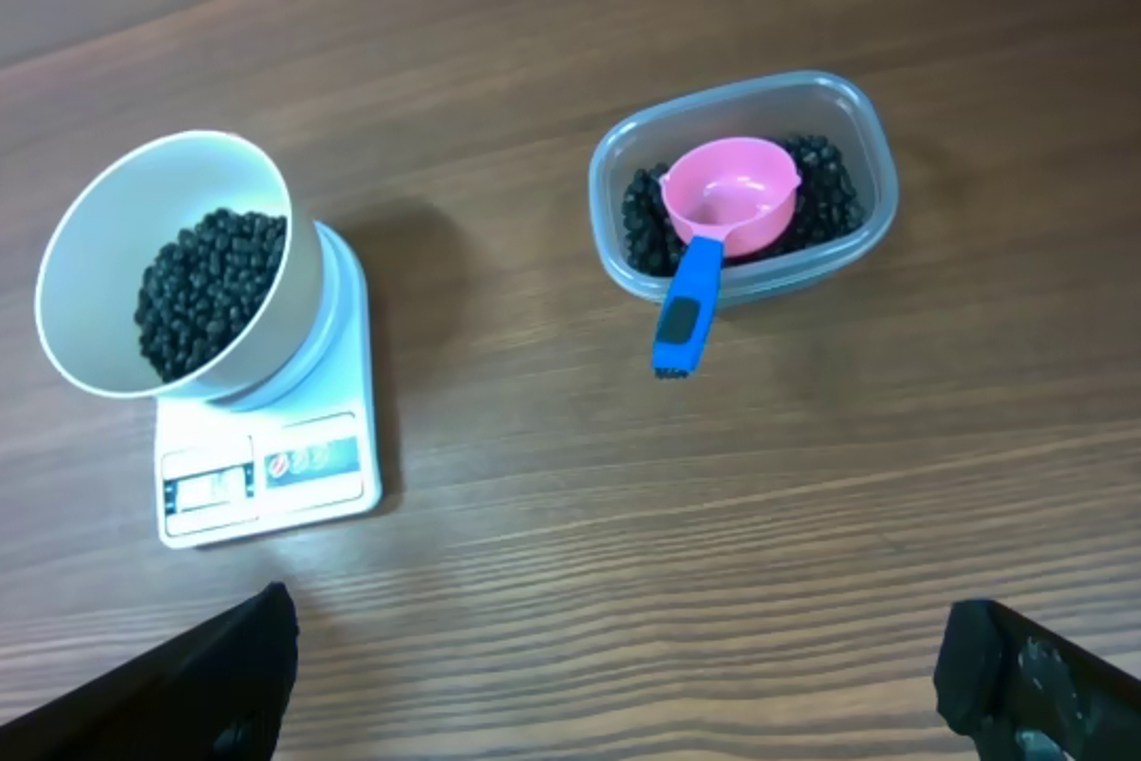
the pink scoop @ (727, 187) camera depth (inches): 16.2
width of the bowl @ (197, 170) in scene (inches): 6.6
